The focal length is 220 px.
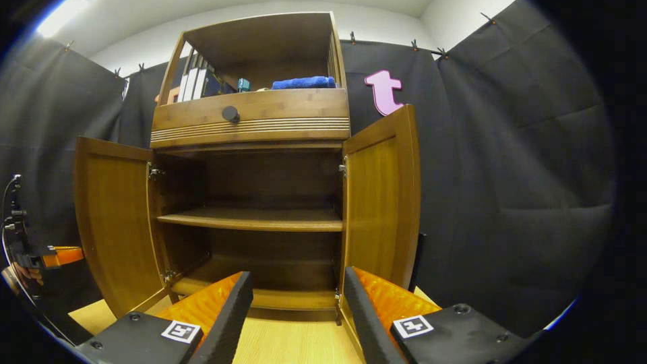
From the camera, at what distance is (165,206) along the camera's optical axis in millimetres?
532

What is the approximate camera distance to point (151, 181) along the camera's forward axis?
472 mm

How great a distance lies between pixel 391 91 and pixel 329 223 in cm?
83.6

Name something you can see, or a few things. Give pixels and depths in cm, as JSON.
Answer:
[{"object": "folded blue cloth", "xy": [303, 82], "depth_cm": 54.1}, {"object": "inner shelf", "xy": [254, 219], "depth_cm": 57.6}, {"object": "round dark knob", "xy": [230, 113], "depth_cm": 46.2}]

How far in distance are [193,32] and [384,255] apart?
1.072m

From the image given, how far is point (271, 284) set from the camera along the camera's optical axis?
2.162 ft

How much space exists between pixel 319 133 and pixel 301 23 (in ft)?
1.933

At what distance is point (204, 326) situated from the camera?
0.223 ft

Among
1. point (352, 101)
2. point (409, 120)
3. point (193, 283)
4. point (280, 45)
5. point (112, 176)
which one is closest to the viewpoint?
point (409, 120)

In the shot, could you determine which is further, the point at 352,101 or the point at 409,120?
the point at 352,101

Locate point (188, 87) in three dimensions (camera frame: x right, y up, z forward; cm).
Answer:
(-45.7, 37.8, 57.5)

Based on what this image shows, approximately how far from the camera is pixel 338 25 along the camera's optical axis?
3.474ft

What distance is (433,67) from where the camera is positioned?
3.287 ft

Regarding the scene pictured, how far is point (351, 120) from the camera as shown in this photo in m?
0.963

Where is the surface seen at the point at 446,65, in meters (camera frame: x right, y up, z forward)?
(0.791, 0.787, 0.977)

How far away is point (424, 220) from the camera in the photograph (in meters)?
0.954

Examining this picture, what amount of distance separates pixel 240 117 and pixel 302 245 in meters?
0.614

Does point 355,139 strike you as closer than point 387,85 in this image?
Yes
